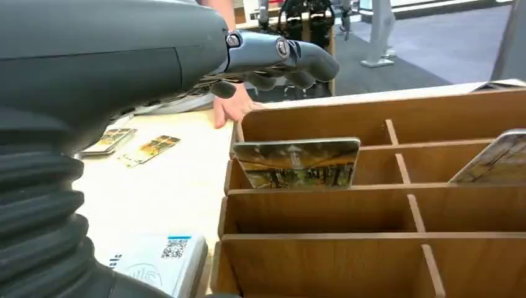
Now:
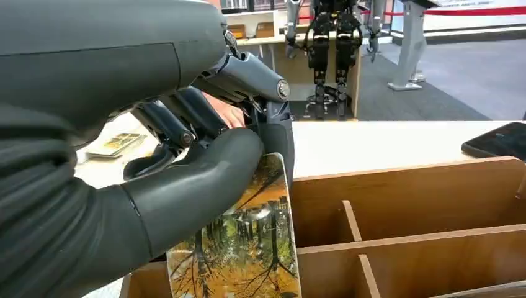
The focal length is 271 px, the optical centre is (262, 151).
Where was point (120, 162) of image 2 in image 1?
[115, 158]
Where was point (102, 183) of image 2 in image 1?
[102, 179]
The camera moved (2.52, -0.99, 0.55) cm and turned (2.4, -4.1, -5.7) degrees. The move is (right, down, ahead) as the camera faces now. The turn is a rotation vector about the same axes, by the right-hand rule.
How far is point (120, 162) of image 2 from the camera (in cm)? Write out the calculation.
In image 1: (115, 158)
Lens distortion: small
Without the rotation = (115, 158) rotated by (-2.4, 4.1, 5.7) degrees = (139, 156)
Parallax in x = 139 - 120 = 19 px
Pixels from centre = 139 - 262 = -123 px
Depth = (focal length * move right - pixels from centre * move ahead) / parallax = (271 * 2.52 - (-123) * 0.55) / 19 = (682.92 - (-67.65)) / 19 = 750.57 / 19 = 39.5 cm
